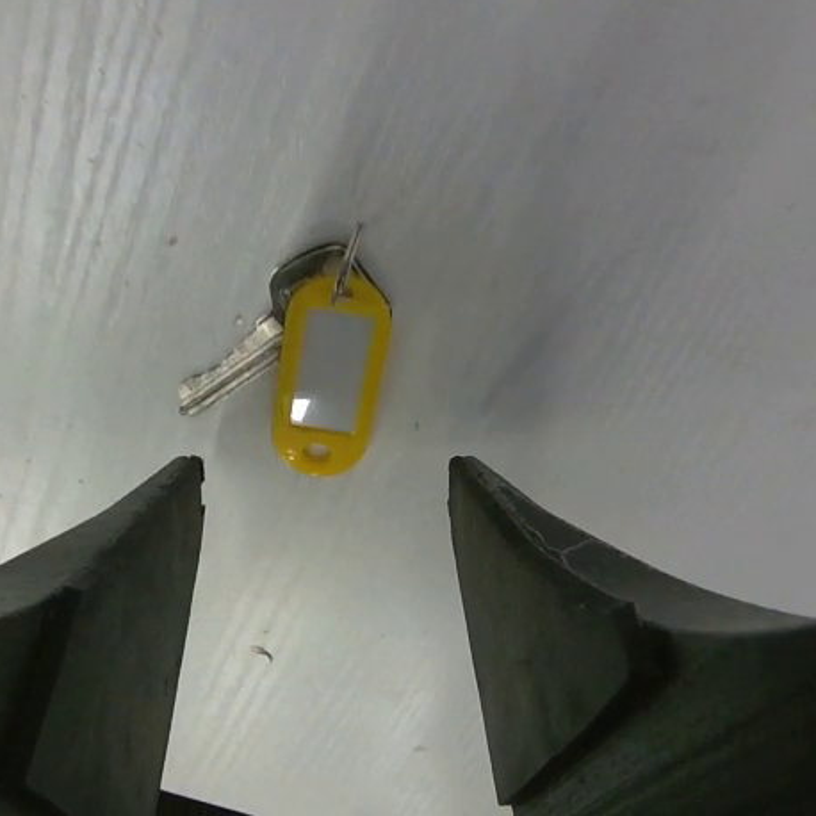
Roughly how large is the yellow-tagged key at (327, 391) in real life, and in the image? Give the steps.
Actual size: about 5.2 cm
Endpoints: (316, 475), (349, 245)
Apparent size = sqrt((349 - 316)^2 + (475 - 245)^2) = 232 px
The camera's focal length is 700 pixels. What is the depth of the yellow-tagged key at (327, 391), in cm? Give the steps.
Depth = focal length * actual size / apparent size = 700 * 5.2 / 232 = 15.7 cm
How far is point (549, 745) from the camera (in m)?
0.083
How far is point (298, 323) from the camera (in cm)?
14.4
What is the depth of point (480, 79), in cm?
12.6
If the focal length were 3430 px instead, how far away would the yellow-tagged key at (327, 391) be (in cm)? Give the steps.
Depth = focal length * actual size / apparent size = 3430 * 5.2 / 232 = 76.9 cm
